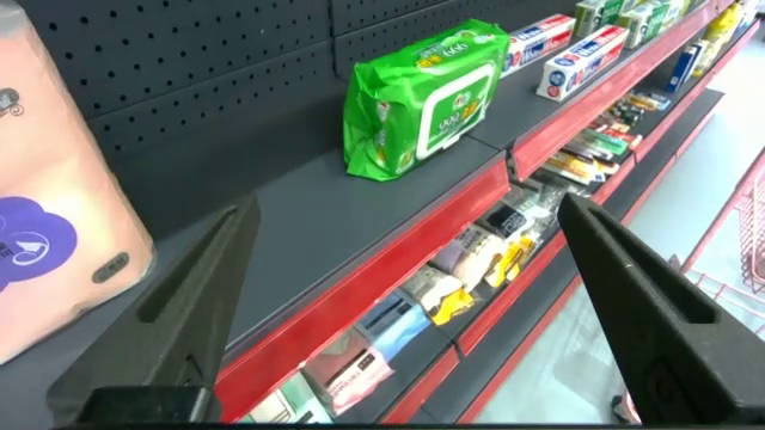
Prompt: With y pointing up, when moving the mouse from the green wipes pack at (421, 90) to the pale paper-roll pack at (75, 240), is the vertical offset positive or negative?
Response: negative

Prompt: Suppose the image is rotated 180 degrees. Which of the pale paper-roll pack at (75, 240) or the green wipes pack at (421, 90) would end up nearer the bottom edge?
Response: the green wipes pack

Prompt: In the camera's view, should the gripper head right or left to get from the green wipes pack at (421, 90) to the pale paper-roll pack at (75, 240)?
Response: left

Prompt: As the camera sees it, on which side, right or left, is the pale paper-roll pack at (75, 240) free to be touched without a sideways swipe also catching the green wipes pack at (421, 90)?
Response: left

